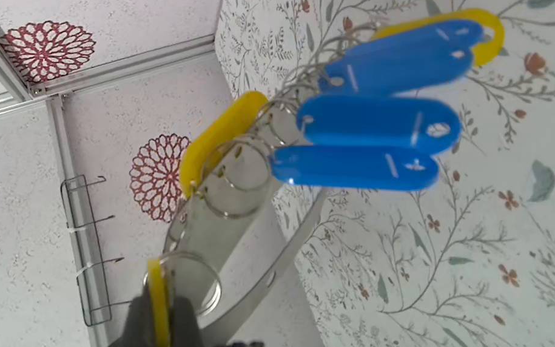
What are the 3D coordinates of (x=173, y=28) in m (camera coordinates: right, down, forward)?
(-0.210, -0.277, 0.783)

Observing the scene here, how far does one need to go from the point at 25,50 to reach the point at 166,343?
2.413ft

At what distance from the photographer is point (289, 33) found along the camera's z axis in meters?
0.50

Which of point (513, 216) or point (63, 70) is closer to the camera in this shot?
point (513, 216)

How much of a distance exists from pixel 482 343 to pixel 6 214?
0.75 meters

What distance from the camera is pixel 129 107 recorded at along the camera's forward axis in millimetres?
826

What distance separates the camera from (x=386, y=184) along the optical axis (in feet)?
0.46

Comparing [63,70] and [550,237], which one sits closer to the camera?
[550,237]

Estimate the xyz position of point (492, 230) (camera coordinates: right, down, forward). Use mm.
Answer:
(137, 30, 337)

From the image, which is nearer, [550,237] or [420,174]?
[420,174]

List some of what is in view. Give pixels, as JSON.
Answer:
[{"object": "keyring", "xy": [271, 281]}]

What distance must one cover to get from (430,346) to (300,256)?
0.29 meters

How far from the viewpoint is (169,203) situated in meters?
0.81

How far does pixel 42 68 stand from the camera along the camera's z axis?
0.71 meters

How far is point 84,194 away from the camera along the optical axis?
0.74 m

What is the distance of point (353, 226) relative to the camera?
0.53 m

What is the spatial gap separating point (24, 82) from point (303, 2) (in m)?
0.59

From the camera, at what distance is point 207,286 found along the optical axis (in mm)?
114
